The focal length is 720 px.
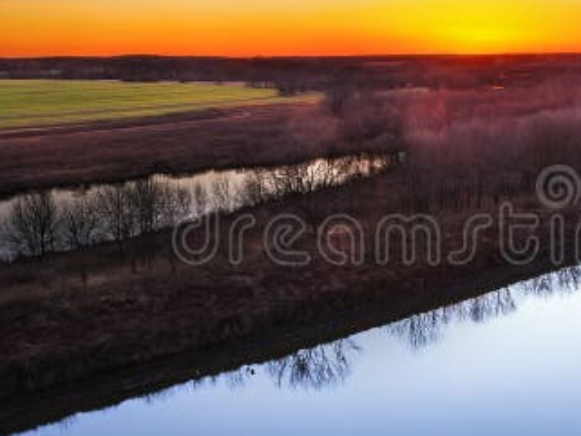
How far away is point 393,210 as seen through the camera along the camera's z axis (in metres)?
27.9

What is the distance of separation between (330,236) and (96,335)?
9227 mm

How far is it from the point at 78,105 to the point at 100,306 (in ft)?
161

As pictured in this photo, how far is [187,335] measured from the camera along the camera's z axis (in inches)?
725

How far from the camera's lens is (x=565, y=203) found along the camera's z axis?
2873 cm

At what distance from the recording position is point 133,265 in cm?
2310

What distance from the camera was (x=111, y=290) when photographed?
20.4m

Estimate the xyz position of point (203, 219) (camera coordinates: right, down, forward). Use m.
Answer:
(-3.08, 0.06, 28.43)

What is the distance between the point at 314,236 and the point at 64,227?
899 cm

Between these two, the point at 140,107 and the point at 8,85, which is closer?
the point at 140,107

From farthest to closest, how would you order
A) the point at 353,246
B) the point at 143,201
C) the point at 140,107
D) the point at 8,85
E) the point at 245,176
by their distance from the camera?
the point at 8,85
the point at 140,107
the point at 245,176
the point at 143,201
the point at 353,246

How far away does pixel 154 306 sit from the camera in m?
19.7

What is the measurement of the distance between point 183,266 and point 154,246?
3.06 m

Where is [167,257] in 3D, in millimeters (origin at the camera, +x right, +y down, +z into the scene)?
(-3625, 1230, 23599)

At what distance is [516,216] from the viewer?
2696cm

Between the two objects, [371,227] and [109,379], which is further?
[371,227]

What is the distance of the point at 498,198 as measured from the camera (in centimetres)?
2949

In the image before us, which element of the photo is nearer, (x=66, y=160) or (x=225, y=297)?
(x=225, y=297)

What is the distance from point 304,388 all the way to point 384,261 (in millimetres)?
7461

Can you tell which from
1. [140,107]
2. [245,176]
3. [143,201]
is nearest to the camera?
[143,201]

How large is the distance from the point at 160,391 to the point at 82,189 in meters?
21.2

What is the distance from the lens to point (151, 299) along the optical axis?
786 inches

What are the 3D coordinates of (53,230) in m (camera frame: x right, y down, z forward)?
(-7.72, 0.42, 26.55)
